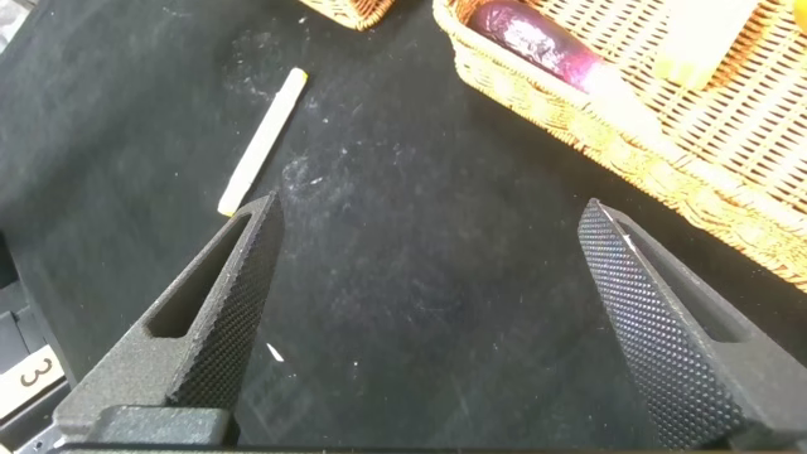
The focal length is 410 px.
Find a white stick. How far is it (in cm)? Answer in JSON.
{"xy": [281, 107], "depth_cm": 39.1}
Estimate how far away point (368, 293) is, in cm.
32.1
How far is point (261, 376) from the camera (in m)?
0.339
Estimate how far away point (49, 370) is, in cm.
47.2
